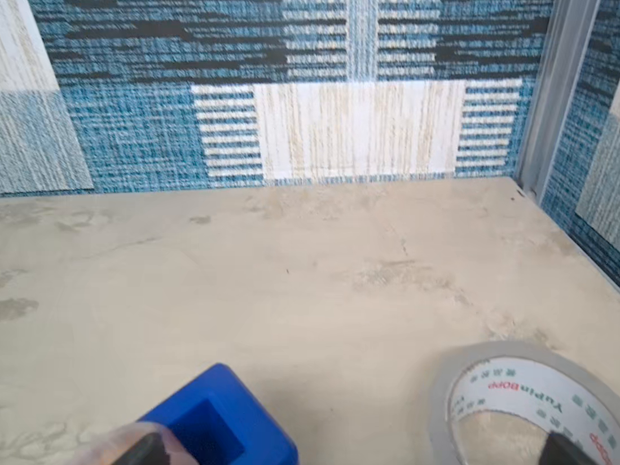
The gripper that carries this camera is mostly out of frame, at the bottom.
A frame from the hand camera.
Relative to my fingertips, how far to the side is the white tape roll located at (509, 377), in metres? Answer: right by 0.086 m
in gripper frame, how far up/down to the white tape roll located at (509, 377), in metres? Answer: down by 0.069 m
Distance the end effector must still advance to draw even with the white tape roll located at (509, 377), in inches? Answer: 3.8 in
